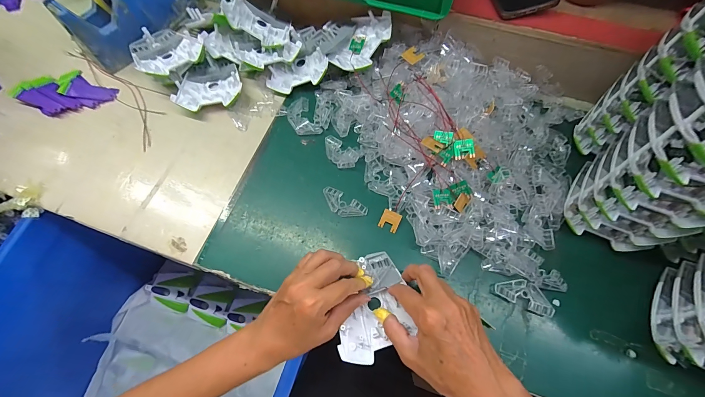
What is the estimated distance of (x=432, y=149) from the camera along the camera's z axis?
382 millimetres

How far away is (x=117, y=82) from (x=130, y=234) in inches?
10.65

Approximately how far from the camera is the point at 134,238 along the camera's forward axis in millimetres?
389

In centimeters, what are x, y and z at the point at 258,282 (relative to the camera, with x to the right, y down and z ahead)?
(-11.6, 10.4, 36.7)

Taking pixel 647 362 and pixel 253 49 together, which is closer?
pixel 647 362

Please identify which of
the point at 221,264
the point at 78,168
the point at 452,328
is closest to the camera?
the point at 452,328

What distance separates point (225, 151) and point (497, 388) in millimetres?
428

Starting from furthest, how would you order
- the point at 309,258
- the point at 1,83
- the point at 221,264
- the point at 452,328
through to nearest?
the point at 1,83 > the point at 221,264 > the point at 309,258 > the point at 452,328

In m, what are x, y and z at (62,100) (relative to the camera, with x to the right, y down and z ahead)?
(-0.448, -0.151, 0.458)

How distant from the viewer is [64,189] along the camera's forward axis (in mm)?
416

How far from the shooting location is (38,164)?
16.93 inches

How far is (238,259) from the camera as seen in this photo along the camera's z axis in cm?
37.9

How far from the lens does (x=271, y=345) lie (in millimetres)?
295

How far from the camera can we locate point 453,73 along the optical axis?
0.430 metres

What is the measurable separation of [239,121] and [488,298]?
42.2 cm

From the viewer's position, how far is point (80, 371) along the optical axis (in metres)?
0.605

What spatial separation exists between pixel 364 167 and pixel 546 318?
289 millimetres

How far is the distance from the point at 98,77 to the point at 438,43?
1.795 ft

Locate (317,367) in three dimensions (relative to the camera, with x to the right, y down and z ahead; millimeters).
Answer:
(-59, 286, 503)

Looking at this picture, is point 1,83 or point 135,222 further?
point 1,83

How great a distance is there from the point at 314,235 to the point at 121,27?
444mm

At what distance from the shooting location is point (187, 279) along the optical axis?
73.4cm

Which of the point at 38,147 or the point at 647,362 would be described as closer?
the point at 647,362
